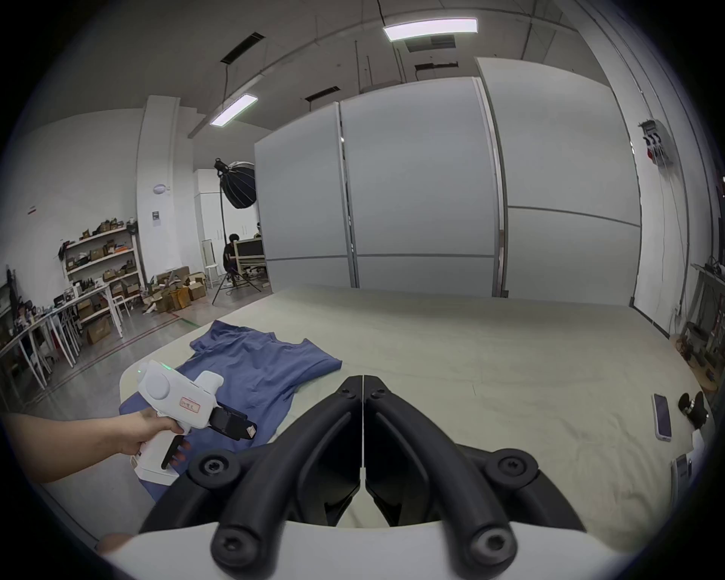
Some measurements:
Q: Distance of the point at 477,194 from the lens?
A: 1083 millimetres.
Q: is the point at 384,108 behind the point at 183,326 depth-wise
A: No.
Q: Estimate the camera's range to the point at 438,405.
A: 375 millimetres.
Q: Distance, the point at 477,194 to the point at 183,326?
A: 3170 millimetres.
